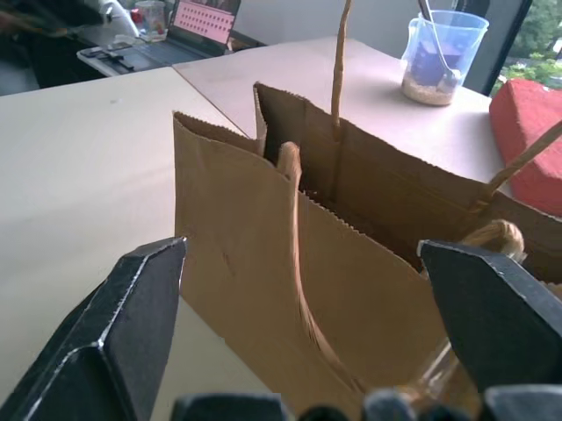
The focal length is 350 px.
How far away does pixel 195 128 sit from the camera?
17.7 cm

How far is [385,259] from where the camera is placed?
120 mm

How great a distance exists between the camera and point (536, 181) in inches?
12.94

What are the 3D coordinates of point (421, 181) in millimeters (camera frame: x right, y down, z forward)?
(74, -15, 177)

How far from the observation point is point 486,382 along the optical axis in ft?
0.24

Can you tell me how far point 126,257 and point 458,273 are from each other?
0.257 feet

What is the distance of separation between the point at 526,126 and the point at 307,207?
1.201ft

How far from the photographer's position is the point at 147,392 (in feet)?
0.23

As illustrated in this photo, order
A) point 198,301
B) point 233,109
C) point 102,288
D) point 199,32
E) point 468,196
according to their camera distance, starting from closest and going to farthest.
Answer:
point 102,288 < point 468,196 < point 198,301 < point 233,109 < point 199,32

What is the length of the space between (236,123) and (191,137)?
0.29 metres

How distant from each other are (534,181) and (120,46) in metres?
1.05

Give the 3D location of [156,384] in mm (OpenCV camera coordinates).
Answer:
(-25, 37, 73)

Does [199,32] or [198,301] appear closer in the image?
[198,301]

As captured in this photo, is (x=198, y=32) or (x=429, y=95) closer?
(x=429, y=95)

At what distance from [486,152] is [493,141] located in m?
0.03

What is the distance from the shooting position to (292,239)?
143mm

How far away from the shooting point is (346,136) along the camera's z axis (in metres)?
0.20

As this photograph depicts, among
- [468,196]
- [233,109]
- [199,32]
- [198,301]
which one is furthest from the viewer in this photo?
[199,32]

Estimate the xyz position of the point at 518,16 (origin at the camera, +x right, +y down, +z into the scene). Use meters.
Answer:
(0.597, -0.481, 0.849)

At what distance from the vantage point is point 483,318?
0.244 ft

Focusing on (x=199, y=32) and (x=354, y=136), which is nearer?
(x=354, y=136)

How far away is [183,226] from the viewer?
207 millimetres

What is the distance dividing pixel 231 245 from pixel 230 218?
0.01m
